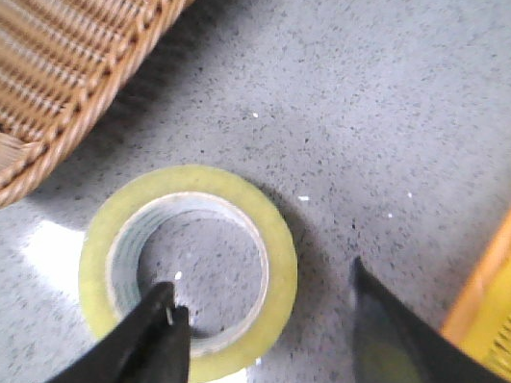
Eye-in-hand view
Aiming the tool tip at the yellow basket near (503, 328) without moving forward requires 136 millimeters to the right and 101 millimeters down.
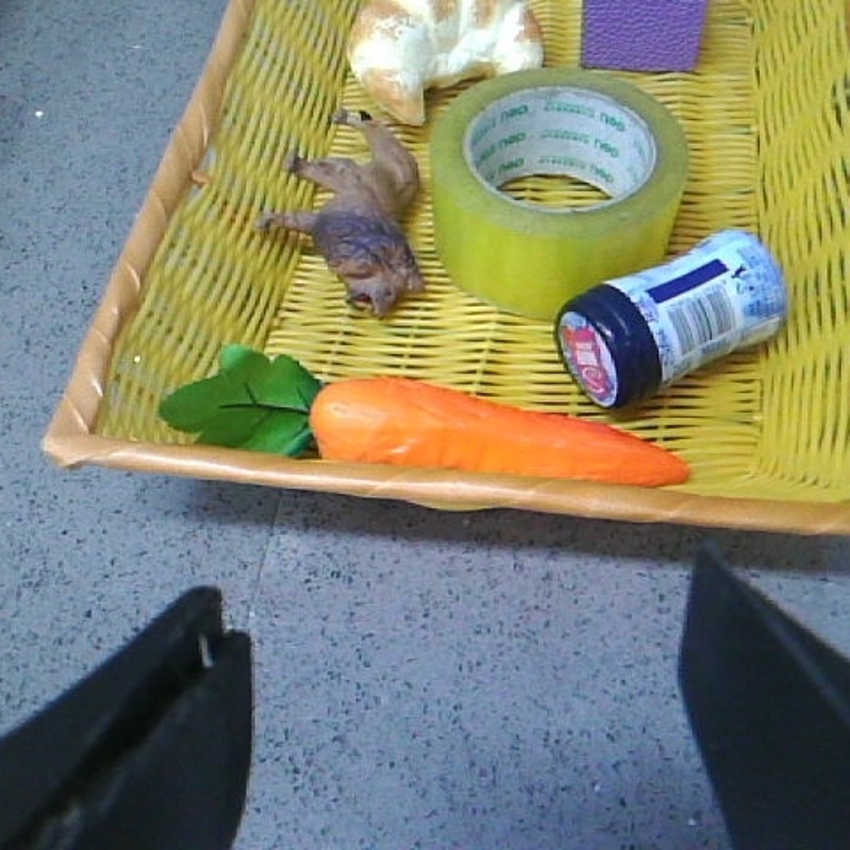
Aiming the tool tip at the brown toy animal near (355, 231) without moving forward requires 43 millimeters to the left and 9 millimeters up.
